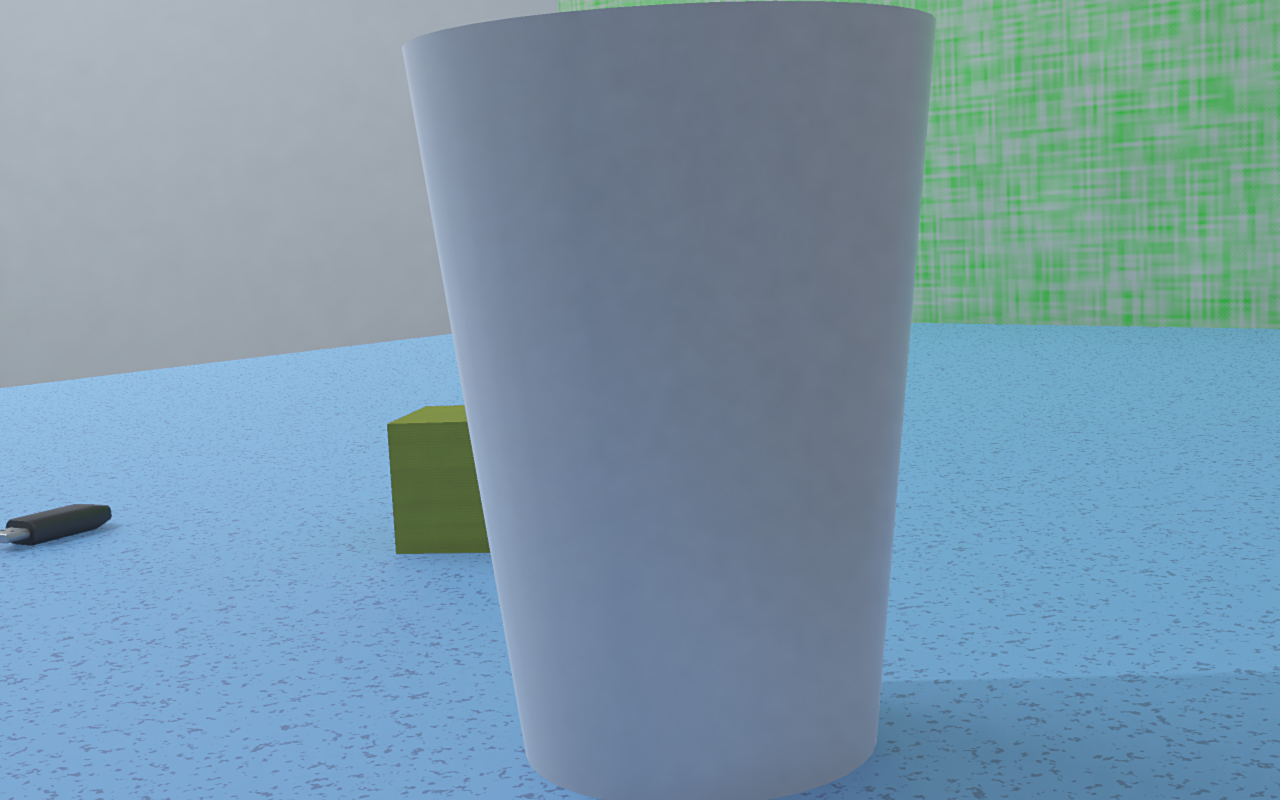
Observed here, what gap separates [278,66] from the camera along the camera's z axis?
9.289 feet

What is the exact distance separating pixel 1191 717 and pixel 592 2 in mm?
956

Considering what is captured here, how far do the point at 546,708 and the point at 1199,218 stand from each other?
27.94 inches

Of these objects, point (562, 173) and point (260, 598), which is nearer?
point (562, 173)

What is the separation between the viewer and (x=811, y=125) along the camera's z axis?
0.619 feet

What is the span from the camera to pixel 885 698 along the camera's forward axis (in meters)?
0.246

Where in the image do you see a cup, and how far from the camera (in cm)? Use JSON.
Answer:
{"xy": [684, 371], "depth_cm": 19.2}

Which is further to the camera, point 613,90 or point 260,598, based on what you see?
point 260,598

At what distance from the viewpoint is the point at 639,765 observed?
0.206 metres

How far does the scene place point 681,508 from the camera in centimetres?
19.6

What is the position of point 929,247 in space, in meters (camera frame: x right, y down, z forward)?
(0.179, -0.094, 0.950)

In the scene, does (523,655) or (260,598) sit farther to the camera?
(260,598)

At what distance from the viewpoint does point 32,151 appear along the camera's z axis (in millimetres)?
2834

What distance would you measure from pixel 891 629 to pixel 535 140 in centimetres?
13.5

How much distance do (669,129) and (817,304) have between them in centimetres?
2.9

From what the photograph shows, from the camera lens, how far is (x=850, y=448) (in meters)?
0.202

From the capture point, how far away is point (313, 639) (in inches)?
11.73

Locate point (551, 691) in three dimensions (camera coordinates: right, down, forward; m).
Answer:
(-0.012, 0.040, 0.211)
